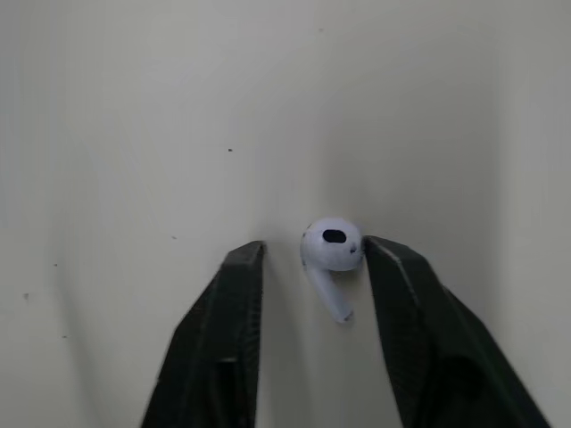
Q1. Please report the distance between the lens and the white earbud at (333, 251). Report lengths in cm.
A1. 9.4 centimetres

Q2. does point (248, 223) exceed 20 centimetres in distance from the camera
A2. No

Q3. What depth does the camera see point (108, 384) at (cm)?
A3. 10.9 centimetres

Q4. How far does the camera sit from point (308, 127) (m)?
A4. 0.097 metres

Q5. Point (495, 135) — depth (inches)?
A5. 3.8 inches

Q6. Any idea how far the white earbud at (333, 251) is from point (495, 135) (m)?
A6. 0.056 metres

